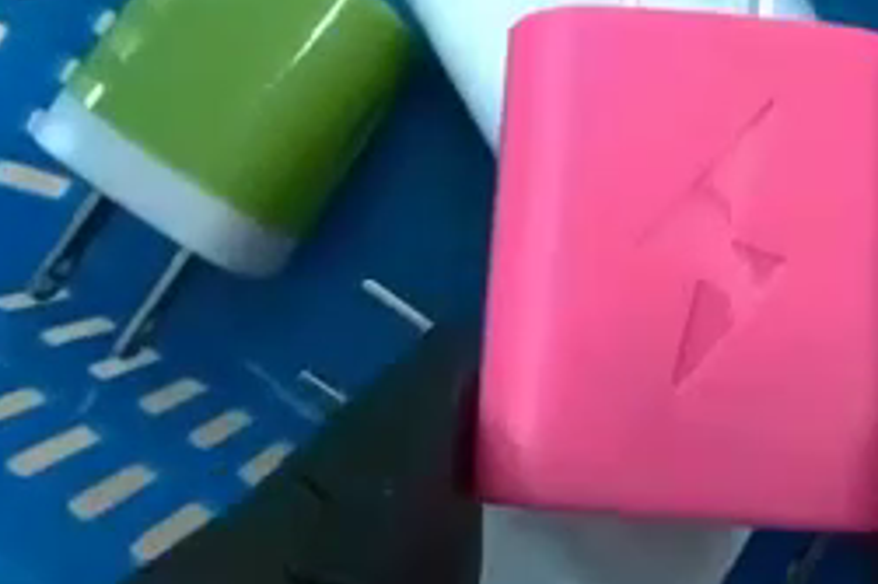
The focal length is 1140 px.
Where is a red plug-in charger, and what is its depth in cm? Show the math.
Pixel: (690, 382)
Endpoints: (684, 514), (715, 14)
Size in pixels = √((715 - 684)² + (514 - 14)²) = 501 px
Real size ≈ 3.7 cm
Depth = focal length × real size / size in pixels = 1140 × 3.7 / 501 = 8.4 cm
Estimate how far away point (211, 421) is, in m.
0.131
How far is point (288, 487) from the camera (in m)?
0.071
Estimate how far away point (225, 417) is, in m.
0.134
